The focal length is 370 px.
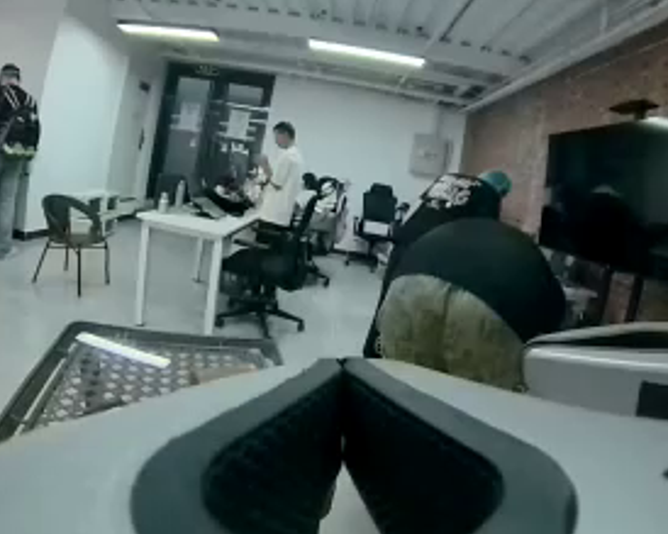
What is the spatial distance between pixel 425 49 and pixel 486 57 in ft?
2.585

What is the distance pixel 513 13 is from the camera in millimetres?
2477

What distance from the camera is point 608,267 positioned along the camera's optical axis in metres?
1.675

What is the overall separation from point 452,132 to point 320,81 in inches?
80.71

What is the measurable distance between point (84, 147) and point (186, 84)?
72.78 inches

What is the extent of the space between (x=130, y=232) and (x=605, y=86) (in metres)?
5.236

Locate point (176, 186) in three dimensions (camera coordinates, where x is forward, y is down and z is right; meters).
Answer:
(2.457, -0.541, -1.124)

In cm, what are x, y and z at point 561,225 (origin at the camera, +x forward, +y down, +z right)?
(194.1, -19.3, 132.3)

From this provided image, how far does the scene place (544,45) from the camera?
2.910 metres

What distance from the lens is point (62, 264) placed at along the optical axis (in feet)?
9.523

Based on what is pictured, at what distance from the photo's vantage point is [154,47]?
448.1 cm

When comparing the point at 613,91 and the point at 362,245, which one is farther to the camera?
the point at 362,245

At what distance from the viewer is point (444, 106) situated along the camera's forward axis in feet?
15.736

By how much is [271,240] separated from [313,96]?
9.049ft

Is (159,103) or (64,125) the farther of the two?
(159,103)

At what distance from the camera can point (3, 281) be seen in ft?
7.442

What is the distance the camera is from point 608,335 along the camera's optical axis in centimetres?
18.6

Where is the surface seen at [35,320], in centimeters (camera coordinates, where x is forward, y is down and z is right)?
(199.2, 42.3, -185.2)

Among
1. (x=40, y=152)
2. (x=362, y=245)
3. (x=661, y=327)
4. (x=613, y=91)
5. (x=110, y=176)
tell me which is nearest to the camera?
(x=661, y=327)

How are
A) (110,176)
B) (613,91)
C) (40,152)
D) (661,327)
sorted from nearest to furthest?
(661,327) < (613,91) < (40,152) < (110,176)

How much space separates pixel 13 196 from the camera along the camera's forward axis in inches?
102.20

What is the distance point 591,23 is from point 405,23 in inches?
69.45

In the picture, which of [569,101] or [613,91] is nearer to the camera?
[613,91]
